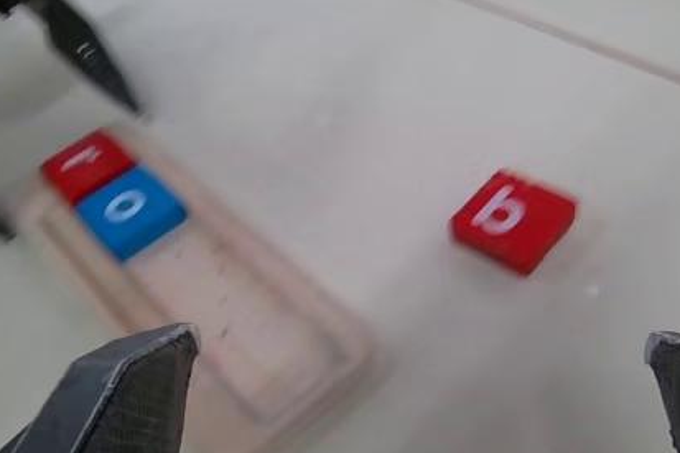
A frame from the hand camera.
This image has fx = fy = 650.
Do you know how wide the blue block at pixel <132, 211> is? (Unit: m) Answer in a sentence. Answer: Measured across, the blue block at pixel <132, 211> comes to 0.029 metres.
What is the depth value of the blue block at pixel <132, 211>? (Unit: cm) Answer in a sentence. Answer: Along the camera's viewing axis, the blue block at pixel <132, 211> is 23.1 centimetres out.
